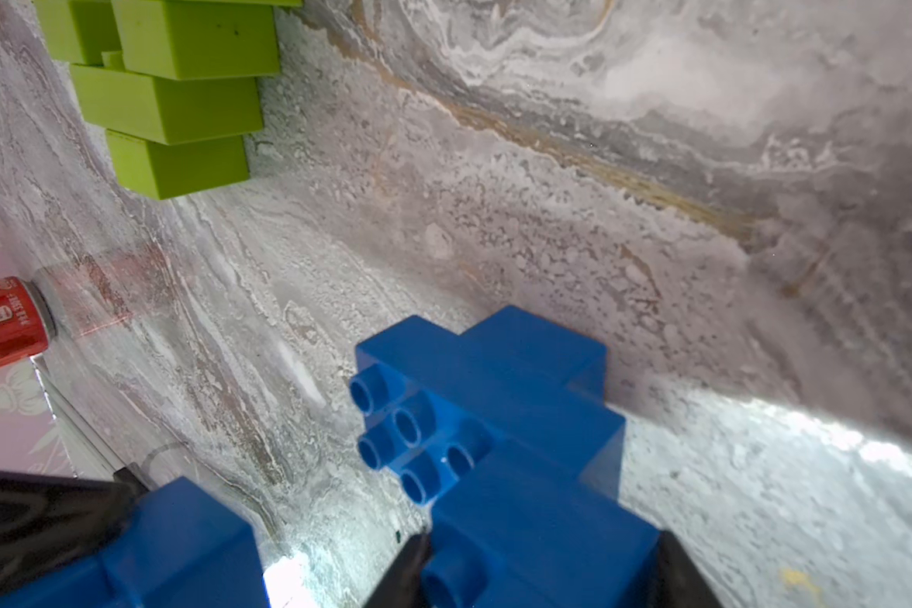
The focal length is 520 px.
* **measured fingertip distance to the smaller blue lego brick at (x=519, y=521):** 1.6 cm
